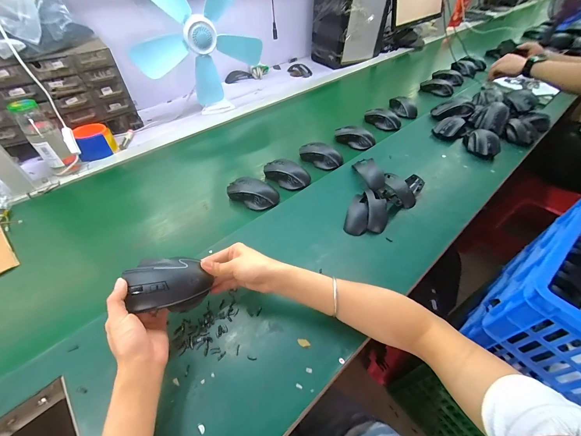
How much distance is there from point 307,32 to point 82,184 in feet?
3.717

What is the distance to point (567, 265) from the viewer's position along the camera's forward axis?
567mm

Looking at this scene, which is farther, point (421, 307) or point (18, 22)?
point (18, 22)

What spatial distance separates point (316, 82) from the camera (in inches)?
43.05

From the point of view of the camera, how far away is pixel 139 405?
0.282 meters

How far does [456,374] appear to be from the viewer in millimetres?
289

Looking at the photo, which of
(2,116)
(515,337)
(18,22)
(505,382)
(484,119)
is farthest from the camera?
(484,119)

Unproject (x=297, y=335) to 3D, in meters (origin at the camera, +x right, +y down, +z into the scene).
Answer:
(0.010, 0.176, 0.387)

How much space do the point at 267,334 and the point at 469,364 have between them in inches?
9.94

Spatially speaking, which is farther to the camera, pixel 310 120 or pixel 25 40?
pixel 310 120

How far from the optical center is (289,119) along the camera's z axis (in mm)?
917

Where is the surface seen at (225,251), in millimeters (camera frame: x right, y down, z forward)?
(-101, 51, 401)

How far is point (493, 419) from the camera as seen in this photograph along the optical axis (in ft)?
0.752

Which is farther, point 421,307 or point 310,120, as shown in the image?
point 310,120

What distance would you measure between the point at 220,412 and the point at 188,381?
0.059 meters

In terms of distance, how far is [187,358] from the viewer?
0.366 m

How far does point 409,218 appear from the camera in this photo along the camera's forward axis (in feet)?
1.852

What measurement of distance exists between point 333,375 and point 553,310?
0.325 meters

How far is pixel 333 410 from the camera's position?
55.9 cm

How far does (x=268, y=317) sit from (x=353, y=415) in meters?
0.274

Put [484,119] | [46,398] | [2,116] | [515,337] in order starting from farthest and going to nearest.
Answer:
[484,119]
[2,116]
[515,337]
[46,398]

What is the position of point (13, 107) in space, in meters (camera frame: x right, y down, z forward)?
(-0.562, -0.225, 0.528)

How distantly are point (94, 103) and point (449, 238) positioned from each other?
91.7 centimetres
